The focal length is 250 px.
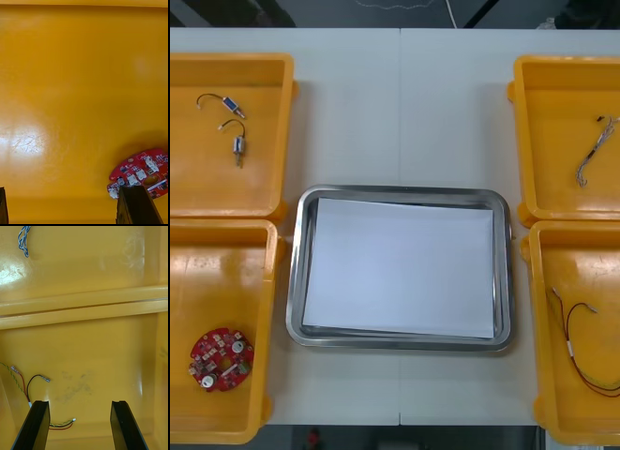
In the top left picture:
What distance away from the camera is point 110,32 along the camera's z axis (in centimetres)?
21.6

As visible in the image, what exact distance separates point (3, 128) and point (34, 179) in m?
0.075

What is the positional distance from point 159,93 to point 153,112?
0.072 feet

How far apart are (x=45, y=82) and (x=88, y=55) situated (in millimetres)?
48

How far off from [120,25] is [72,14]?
0.043 meters

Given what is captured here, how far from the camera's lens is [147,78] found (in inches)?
9.55

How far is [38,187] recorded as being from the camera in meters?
0.300

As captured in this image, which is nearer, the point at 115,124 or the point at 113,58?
the point at 113,58

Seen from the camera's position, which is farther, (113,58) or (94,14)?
(113,58)

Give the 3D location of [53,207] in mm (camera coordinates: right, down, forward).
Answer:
(-38, 114, 319)

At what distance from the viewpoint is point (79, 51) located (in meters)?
0.221

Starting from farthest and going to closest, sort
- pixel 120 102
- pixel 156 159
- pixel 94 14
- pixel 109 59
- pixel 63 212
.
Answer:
1. pixel 63 212
2. pixel 156 159
3. pixel 120 102
4. pixel 109 59
5. pixel 94 14

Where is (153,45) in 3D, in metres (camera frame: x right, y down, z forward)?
(0.063, -0.060, 0.226)

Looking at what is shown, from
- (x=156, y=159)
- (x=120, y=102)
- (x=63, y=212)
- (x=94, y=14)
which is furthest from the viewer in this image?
(x=63, y=212)

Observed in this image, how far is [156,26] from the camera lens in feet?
0.713

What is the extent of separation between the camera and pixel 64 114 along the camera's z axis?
0.832 feet

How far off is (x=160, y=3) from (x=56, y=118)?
0.493ft

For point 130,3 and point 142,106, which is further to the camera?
point 142,106

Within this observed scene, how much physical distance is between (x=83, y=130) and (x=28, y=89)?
73 millimetres

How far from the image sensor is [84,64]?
0.748 feet

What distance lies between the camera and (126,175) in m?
0.284

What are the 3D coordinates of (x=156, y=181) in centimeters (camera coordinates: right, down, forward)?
(8.2, 7.8, 30.6)

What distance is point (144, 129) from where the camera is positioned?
27.4 cm
